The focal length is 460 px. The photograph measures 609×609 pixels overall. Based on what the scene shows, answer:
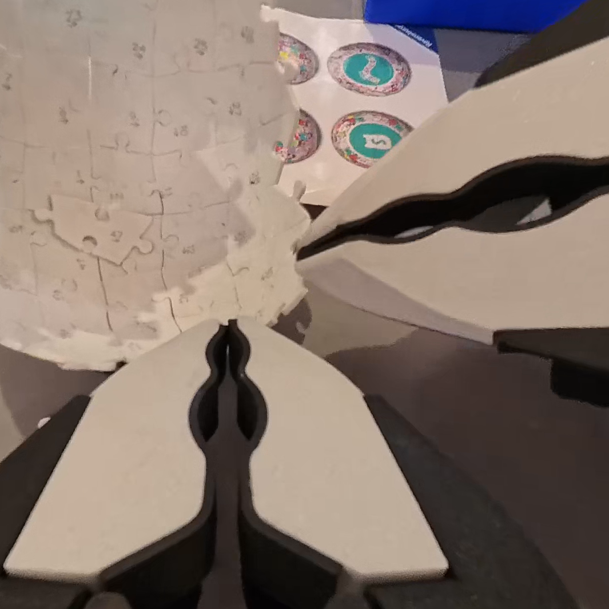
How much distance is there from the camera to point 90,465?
7.2cm

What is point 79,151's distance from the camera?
134mm

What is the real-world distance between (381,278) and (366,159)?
0.450 ft

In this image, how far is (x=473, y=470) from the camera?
0.168 m

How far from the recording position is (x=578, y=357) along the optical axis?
9.8cm

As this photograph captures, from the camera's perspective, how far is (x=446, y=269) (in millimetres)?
111

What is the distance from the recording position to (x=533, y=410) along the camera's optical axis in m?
0.184

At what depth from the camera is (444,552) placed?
66 millimetres

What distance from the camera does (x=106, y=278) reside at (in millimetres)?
140

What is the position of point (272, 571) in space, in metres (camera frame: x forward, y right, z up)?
(0.067, -0.005, -0.041)

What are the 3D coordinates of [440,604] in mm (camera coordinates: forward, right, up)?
(59, 17, -39)

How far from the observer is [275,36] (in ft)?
0.489

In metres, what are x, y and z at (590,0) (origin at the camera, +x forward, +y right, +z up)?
(0.115, 0.058, 0.062)
